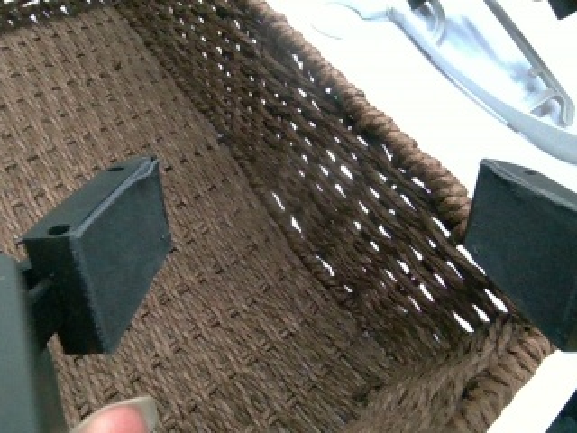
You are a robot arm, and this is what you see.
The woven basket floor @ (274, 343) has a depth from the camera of 8 inches.
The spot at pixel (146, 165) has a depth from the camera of 4 inches.
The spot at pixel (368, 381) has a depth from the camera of 8 inches.
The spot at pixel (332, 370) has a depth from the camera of 8 inches.
